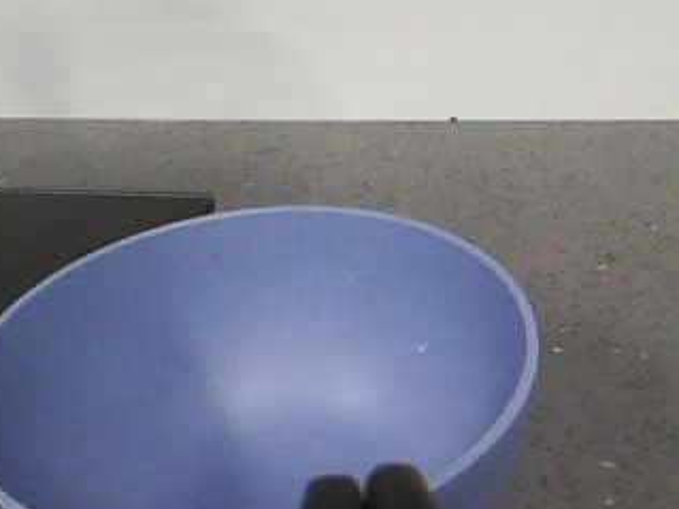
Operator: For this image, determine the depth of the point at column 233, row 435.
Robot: Close to 32.8 centimeters.
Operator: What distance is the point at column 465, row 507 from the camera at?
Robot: The camera is 23.1 centimeters from the point at column 465, row 507.
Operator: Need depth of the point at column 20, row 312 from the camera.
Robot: 29.3 centimeters.
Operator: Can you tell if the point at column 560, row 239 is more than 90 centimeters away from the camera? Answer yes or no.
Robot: No.
